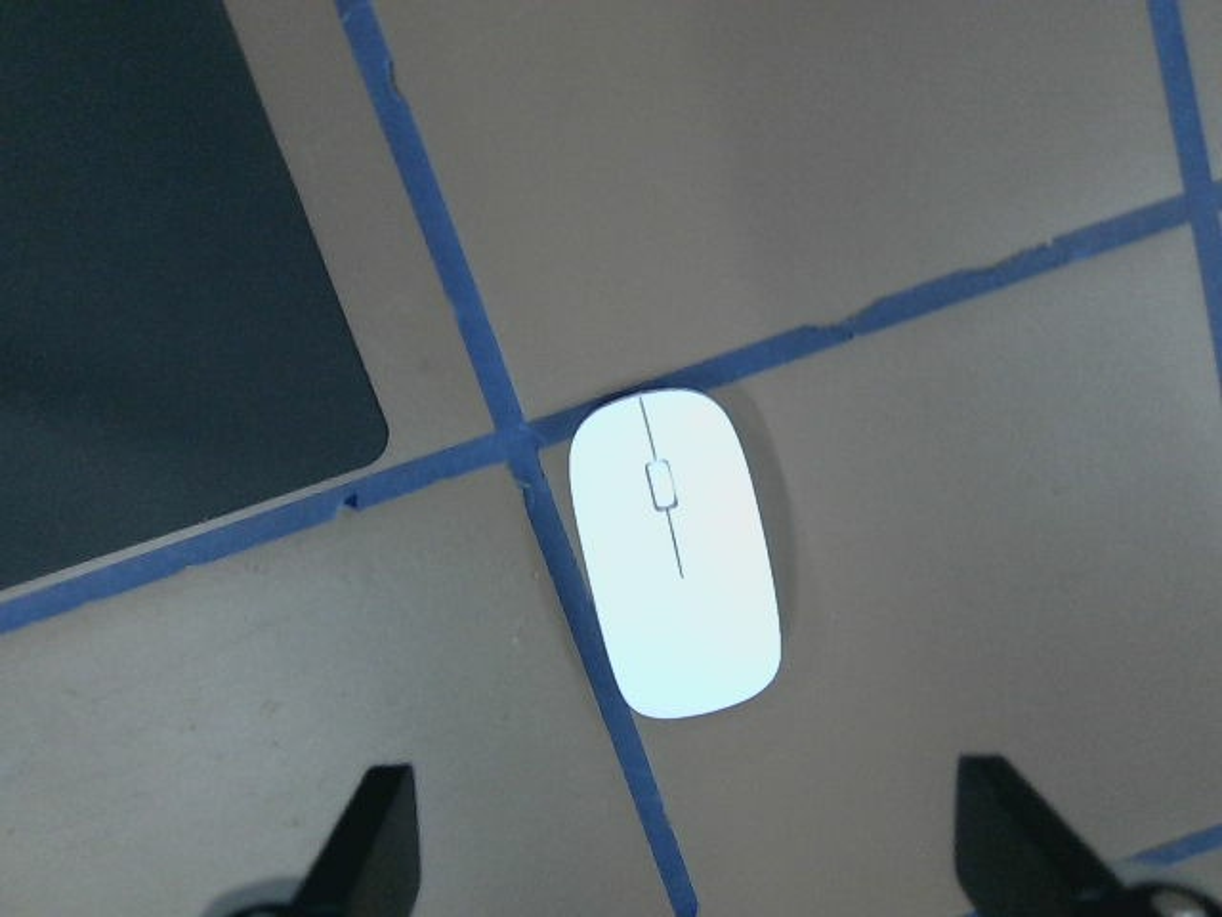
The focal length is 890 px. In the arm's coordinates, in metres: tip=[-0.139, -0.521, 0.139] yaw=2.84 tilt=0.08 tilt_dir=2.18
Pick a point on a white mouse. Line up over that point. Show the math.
White mouse: pixel (663, 495)
Spot straight below the gripper: (627, 575)
Offset right in the image: about 0.012 m
Offset up in the image: about 0.026 m
Image right, in the arm's axes = (cos(yaw), sin(yaw)) = (cos(2.84), sin(2.84)) = (-0.955, 0.297)
Image up, in the arm's axes = (-sin(yaw), cos(yaw)) = (-0.297, -0.955)
Move = offset right * image right + offset up * image up = 0.012 * (-0.955, 0.297) + 0.026 * (-0.297, -0.955) = (-0.019, -0.021) m
New position = tip + move = (-0.139, -0.521) + (-0.019, -0.021) = (-0.158, -0.542) m
Length of the move = sqrt((-0.019)^2 + (-0.021)^2) = 0.028 m
Already lined up (within 0.02 m)? 0.028 >= 0.02, so no
